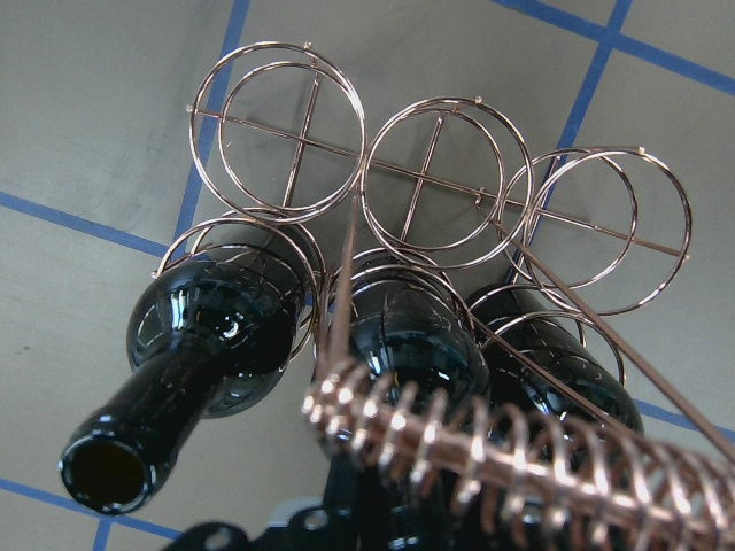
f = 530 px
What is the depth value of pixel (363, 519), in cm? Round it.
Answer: 11 centimetres
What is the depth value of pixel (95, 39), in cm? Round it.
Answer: 35 centimetres
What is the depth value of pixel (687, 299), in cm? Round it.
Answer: 40 centimetres
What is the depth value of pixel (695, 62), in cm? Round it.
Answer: 36 centimetres
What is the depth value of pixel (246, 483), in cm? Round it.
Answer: 44 centimetres
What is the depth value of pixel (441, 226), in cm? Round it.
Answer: 38 centimetres
